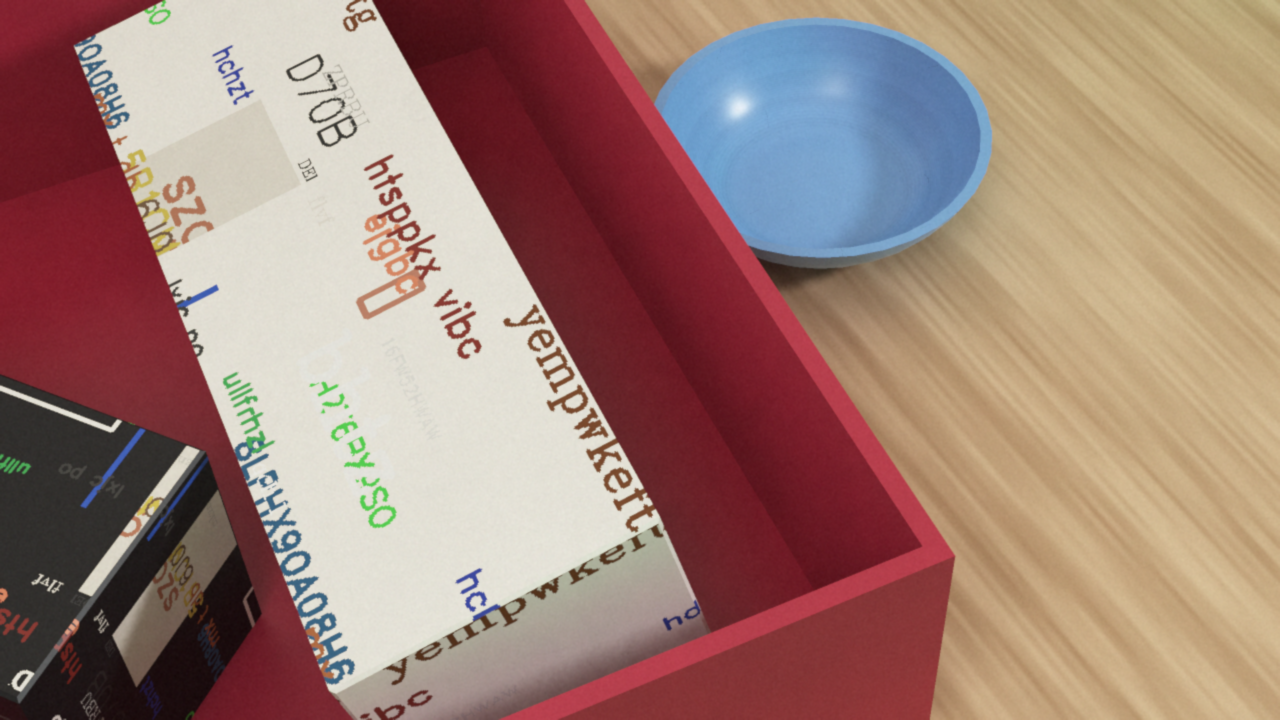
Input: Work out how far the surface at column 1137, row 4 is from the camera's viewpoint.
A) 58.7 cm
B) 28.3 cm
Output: A
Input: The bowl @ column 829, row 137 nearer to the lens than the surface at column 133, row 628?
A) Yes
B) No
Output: B
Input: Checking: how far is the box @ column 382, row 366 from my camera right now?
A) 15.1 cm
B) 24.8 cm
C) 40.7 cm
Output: C
